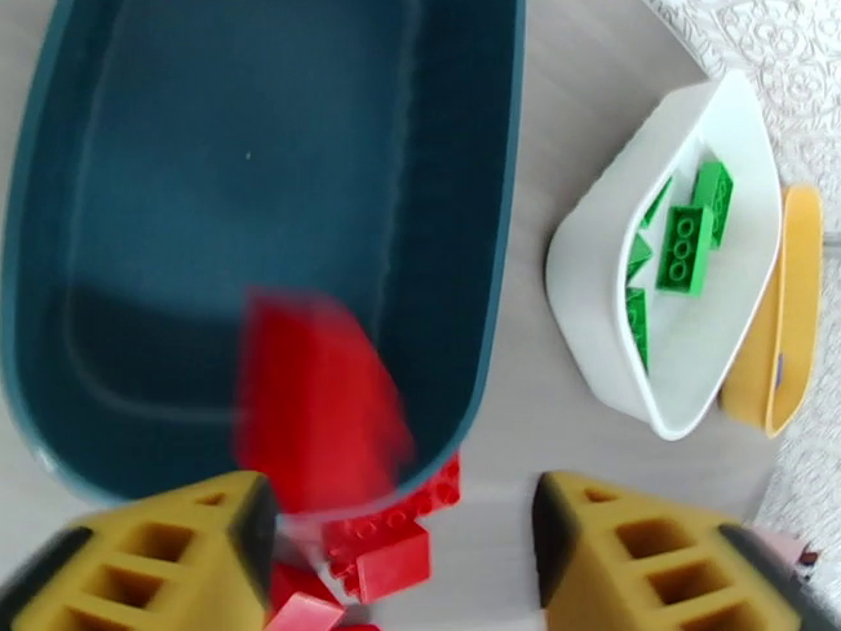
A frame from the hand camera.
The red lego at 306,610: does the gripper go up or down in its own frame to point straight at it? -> Down
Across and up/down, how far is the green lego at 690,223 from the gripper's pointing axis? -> Right: 220 mm; down: 64 mm
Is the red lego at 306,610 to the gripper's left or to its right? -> Left
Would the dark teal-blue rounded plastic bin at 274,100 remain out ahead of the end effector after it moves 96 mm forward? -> Yes
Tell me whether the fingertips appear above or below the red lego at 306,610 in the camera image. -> Above
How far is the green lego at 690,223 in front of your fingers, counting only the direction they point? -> 258 mm
